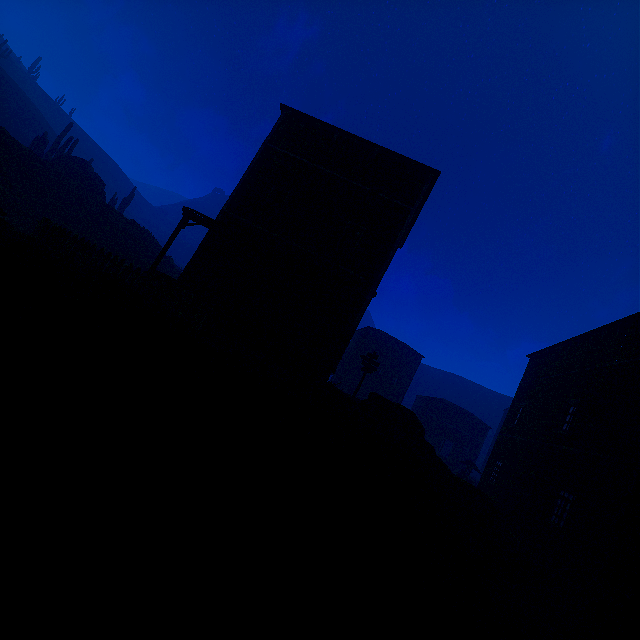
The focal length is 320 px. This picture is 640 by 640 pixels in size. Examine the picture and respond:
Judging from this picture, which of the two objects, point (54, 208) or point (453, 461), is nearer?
point (54, 208)

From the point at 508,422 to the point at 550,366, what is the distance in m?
4.89

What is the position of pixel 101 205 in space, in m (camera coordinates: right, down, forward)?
(-19.62, -10.28, 28.73)

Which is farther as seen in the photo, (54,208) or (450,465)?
(450,465)

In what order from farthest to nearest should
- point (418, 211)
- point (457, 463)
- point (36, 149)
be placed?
point (457, 463), point (36, 149), point (418, 211)

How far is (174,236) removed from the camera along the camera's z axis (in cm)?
1292

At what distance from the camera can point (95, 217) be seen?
2669 centimetres

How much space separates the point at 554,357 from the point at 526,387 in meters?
3.08

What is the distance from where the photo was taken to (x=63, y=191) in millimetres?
25234

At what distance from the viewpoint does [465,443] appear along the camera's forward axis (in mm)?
41531

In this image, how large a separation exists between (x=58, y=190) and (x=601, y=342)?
36.8 meters

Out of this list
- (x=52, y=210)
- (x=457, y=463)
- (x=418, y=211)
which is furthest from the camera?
(x=457, y=463)

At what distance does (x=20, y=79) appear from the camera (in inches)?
2313

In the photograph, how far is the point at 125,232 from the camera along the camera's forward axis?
2881 cm

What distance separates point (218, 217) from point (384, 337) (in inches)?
1195

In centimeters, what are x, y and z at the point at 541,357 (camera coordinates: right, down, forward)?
(1486, 252, 2147)

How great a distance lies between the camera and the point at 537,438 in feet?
55.8

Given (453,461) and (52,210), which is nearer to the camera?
(52,210)

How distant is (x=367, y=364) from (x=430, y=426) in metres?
26.7

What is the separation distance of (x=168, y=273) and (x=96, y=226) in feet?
25.1

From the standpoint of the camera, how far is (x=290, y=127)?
15.8 metres

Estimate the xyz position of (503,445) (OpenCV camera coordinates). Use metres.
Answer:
(11.95, 8.17, 20.84)

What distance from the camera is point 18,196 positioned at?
21031 millimetres
